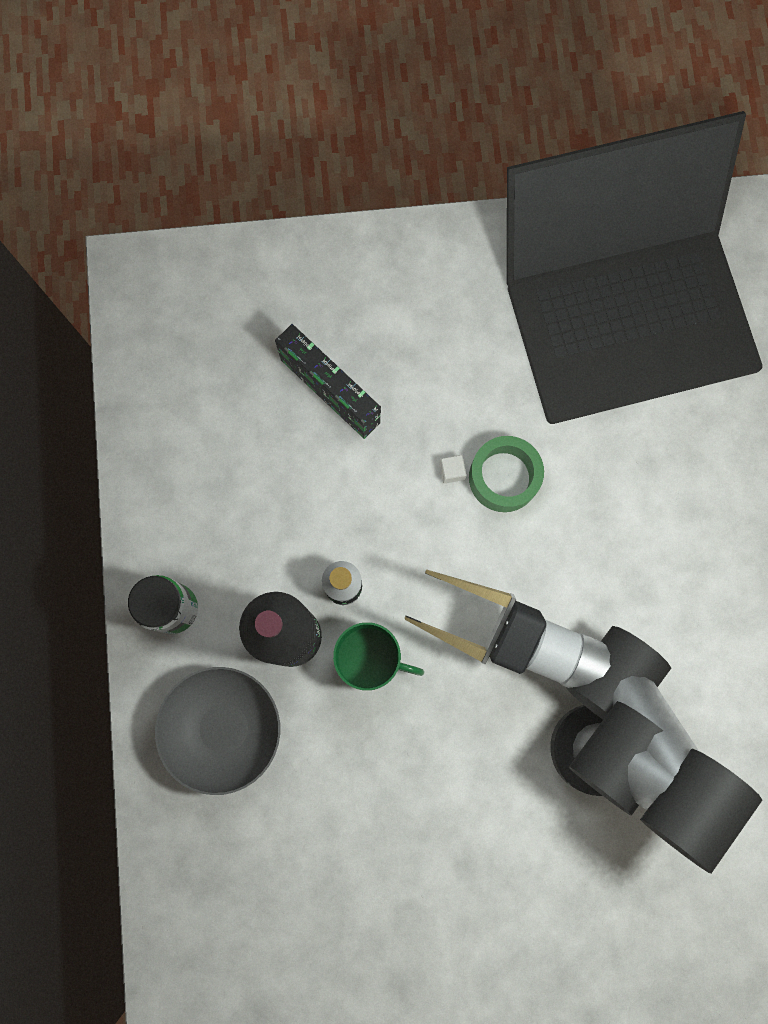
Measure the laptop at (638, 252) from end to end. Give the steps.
Physical size ≈ 37.8 cm
Opposite edges: (612, 142), (672, 393)
Apparent size = √((672 − 612)² + (393 − 142)²) = 258 px
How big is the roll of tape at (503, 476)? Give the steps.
Physical size ≈ 11.1 cm
Opposite edges: (479, 501), (532, 447)
Apparent size = √((532 − 479)² + (501 − 447)²) = 76 px
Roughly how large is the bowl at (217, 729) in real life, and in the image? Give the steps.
Physical size ≈ 17.3 cm
Opposite edges: (217, 667), (217, 794)
Apparent size = 794 − 667 = 127 px
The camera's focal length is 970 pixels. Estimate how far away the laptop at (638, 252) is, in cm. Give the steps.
Depth = focal length × physical size / apparent size = 970 × 37.8 / 258 = 142.1 cm
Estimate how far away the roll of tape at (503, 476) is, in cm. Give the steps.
Depth = focal length × physical size / apparent size = 970 × 11.1 / 76 = 141.7 cm
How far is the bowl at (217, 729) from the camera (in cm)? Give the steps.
Depth = focal length × physical size / apparent size = 970 × 17.3 / 127 = 132.1 cm
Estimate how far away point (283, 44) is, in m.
2.36
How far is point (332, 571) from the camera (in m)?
1.31
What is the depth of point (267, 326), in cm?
149.4
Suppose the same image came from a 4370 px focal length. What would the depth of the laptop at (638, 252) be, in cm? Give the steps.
Depth = focal length × physical size / apparent size = 4370 × 37.8 / 258 = 640.3 cm
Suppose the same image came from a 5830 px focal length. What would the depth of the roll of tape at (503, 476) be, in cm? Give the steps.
Depth = focal length × physical size / apparent size = 5830 × 11.1 / 76 = 851.5 cm
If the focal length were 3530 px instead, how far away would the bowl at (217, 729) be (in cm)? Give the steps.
Depth = focal length × physical size / apparent size = 3530 × 17.3 / 127 = 480.9 cm
